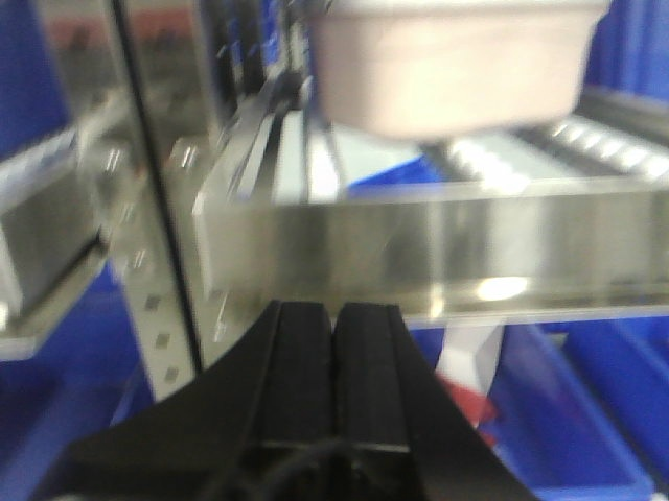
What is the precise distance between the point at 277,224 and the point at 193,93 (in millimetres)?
139

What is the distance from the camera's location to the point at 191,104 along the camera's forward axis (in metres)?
0.391

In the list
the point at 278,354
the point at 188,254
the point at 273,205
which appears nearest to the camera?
the point at 278,354

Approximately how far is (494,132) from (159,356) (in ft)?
1.398

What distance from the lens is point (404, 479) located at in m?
0.067

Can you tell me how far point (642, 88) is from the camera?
71.5cm

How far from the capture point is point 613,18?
703mm

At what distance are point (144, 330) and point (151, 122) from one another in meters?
0.213

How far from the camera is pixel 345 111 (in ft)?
1.881

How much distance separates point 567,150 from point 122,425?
1.806 ft

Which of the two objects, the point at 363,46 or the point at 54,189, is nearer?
the point at 54,189

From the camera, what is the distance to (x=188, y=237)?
43.2cm

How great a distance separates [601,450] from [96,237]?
689 mm

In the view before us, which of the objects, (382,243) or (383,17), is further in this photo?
(383,17)

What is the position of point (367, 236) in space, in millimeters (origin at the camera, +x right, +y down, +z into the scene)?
(28, 5, 326)

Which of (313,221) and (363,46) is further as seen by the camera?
(363,46)

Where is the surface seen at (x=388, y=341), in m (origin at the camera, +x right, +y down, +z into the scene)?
(0.012, 0.021, 0.098)

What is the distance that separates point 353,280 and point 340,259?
0.019 m

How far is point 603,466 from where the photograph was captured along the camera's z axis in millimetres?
698

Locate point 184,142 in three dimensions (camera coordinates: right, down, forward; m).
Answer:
(-0.108, -0.067, 0.405)

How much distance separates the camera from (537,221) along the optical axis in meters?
0.334

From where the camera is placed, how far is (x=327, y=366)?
0.090m

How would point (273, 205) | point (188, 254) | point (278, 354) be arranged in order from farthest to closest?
point (188, 254) > point (273, 205) > point (278, 354)
